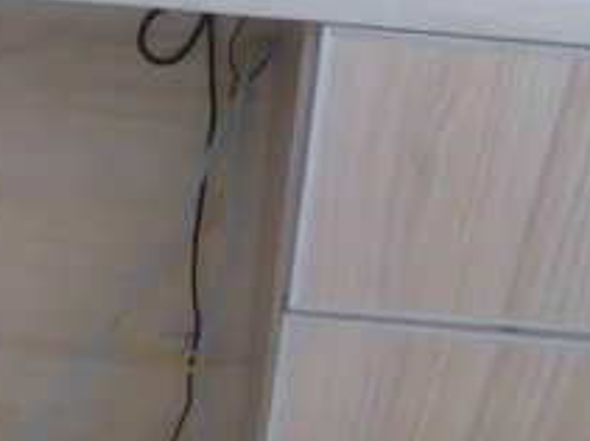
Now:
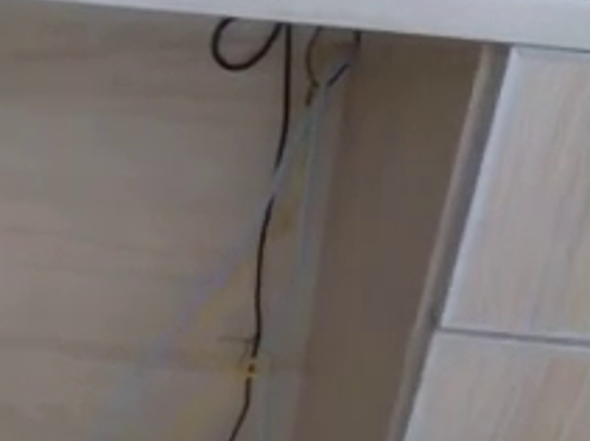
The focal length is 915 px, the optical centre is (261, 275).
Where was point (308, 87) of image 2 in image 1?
[232, 80]
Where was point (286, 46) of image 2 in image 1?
[210, 39]
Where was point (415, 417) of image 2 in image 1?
[273, 399]
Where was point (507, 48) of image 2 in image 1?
[320, 27]
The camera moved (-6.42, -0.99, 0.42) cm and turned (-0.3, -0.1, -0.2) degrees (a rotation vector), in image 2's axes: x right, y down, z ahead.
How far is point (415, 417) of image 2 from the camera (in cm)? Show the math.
Same point in image 1: (273, 399)
Lens distortion: small
Without the rotation = (273, 399) rotated by (0.3, 0.1, 0.2) degrees = (274, 394)
Disparity in x = 274 − 415 = -141 px
Pixels from centre = 274 − 261 = 13 px
Depth = (focal length × move right − pixels from centre × move ahead) / disparity = (915 × (-6.42) − 13 × 0.42) / (-141) = (-5874.3 − 5.46) / (-141) = -5879.76 / (-141) = 41.7 cm
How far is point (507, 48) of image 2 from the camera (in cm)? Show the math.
Same point in image 1: (320, 27)
Lens distortion: small
Without the rotation = (320, 27) rotated by (0.3, 0.1, 0.2) degrees = (323, 22)
Disparity in x = 323 − 507 = -184 px
Pixels from centre = 323 − 261 = 62 px
Depth = (focal length × move right − pixels from centre × move ahead) / disparity = (915 × (-6.42) − 62 × 0.42) / (-184) = (-5874.3 − 26.04) / (-184) = -5900.34 / (-184) = 32.1 cm
